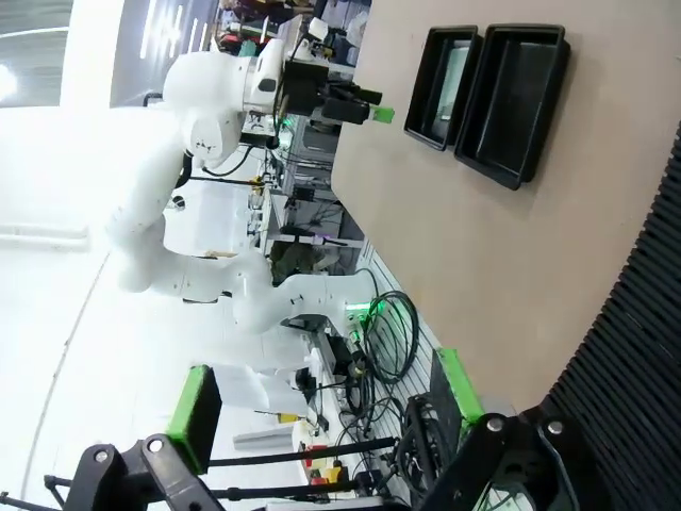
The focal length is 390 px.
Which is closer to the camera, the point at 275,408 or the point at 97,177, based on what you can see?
the point at 275,408

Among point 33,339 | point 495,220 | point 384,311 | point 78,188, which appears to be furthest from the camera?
point 78,188

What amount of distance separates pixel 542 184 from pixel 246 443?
1626 millimetres

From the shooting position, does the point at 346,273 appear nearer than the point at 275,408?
No

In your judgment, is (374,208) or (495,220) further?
(374,208)

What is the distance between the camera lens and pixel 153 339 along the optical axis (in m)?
3.053

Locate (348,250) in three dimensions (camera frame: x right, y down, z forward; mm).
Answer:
(56, -117, 3137)

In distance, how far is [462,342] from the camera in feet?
1.603

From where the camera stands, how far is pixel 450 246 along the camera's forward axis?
530 mm

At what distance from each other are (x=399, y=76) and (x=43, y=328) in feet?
11.504

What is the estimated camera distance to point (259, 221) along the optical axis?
268.8 cm

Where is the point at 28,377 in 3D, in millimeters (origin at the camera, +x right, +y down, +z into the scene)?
(-2441, 874, 2205)

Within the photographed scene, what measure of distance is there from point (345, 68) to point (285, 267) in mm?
1514

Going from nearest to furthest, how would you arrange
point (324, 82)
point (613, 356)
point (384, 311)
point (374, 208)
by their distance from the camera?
point (613, 356) → point (324, 82) → point (374, 208) → point (384, 311)

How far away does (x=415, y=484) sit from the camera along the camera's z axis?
74.1 cm

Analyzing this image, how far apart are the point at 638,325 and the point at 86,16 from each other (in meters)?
4.453

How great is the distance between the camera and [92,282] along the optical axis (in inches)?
132.24

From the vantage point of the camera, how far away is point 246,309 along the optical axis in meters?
0.926

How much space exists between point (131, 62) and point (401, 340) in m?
4.431

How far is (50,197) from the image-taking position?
3.378 meters

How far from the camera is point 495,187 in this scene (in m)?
0.444

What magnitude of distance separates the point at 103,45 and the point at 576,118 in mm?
4215

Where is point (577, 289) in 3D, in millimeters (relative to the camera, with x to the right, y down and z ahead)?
(225, 23, 321)
